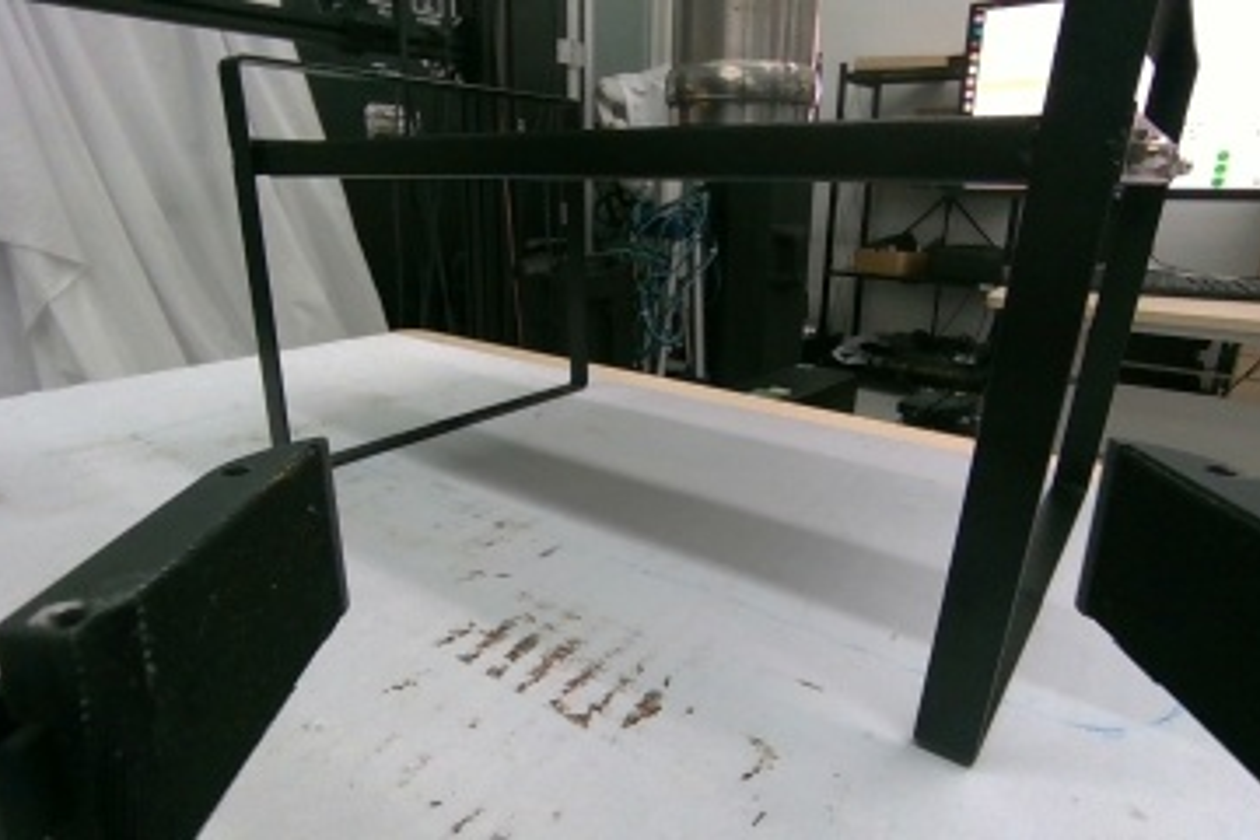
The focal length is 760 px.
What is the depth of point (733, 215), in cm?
243.7
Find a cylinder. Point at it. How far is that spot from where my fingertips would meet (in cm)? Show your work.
Where the fingertips would meet: at (699, 463), depth ≈ 11.2 cm
Cylinder: at (747, 78), depth ≈ 19.6 cm
Forward = object depth - fingertip depth = 19.6 - 11.2 = 8.4 cm
Right of the fingertips ≈ 1.9 cm
Down from the fingertips ≈ -9.4 cm
Distance = √(forward² + right² + down²) = √(8.4² + 1.9² + (-9.4)²) = 12.7 cm
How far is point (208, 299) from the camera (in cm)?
174.6
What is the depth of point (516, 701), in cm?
20.6
